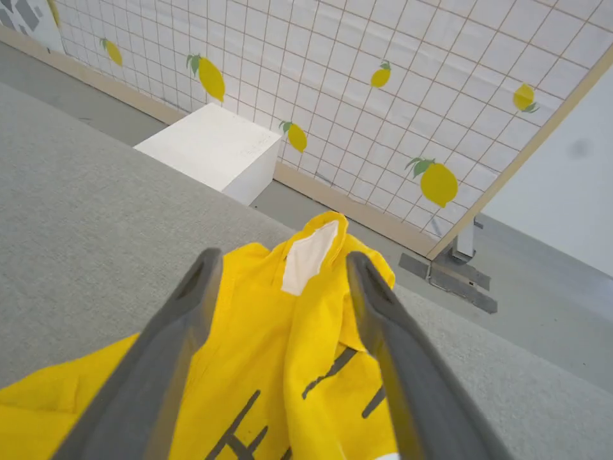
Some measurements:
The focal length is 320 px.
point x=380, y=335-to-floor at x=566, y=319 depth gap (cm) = 76.6
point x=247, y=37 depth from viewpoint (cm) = 66.0
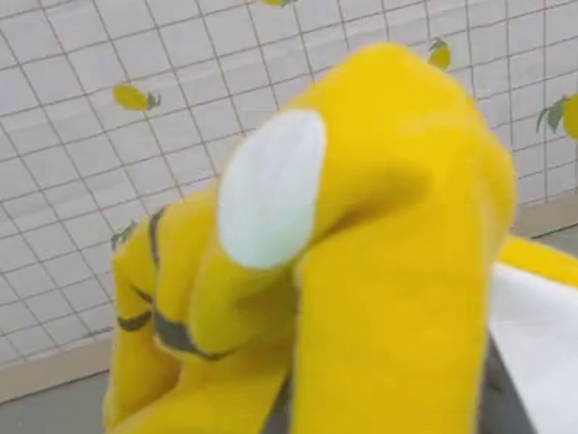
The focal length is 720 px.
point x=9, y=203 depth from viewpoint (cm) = 89.0
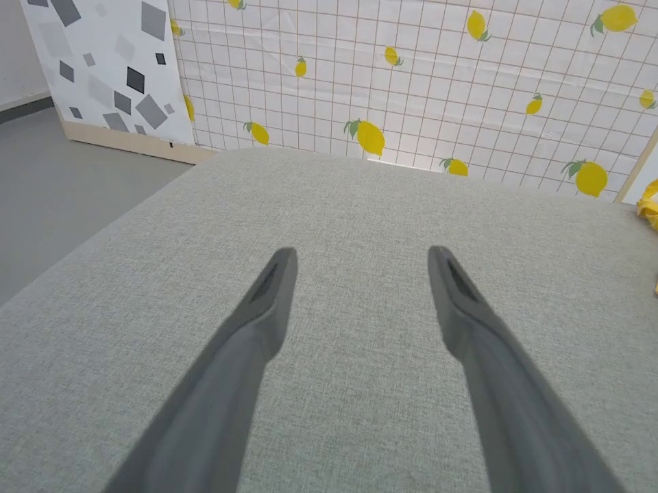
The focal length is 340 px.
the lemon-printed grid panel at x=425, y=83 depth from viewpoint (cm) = 80.7
